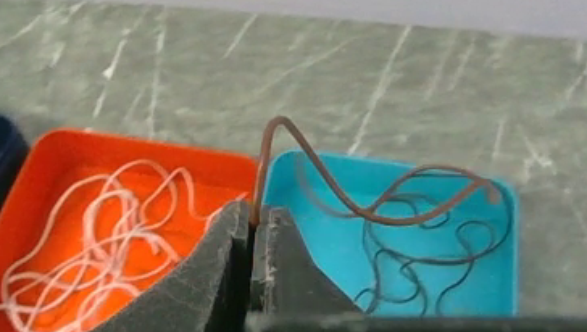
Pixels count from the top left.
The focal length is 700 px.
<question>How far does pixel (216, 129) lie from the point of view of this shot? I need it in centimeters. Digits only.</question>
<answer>61.6</answer>
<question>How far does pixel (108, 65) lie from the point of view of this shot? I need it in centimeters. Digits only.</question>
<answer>65.9</answer>
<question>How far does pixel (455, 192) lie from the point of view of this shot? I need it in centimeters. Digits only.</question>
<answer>54.2</answer>
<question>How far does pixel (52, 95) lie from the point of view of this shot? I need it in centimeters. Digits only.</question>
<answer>64.2</answer>
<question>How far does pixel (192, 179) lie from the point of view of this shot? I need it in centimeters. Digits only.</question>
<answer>57.1</answer>
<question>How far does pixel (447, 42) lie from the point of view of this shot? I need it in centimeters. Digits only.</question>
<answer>66.2</answer>
